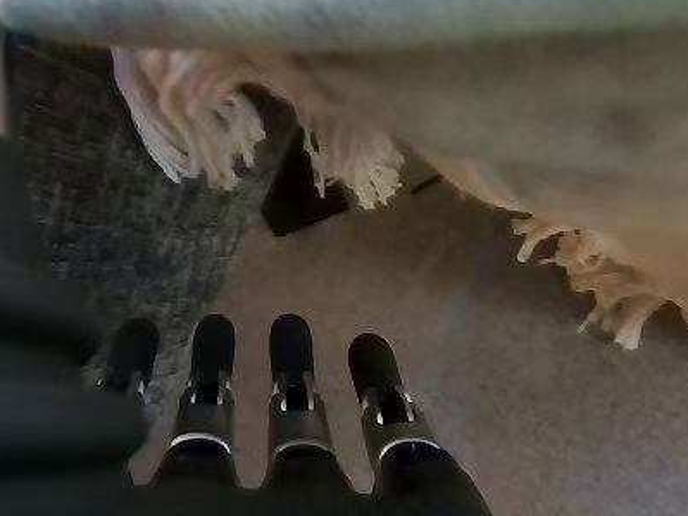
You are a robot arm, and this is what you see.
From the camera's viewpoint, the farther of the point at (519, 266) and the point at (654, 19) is the point at (519, 266).
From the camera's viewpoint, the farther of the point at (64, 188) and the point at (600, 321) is the point at (600, 321).
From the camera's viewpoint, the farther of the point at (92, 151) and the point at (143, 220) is the point at (143, 220).
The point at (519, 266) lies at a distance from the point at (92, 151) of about 362 mm.
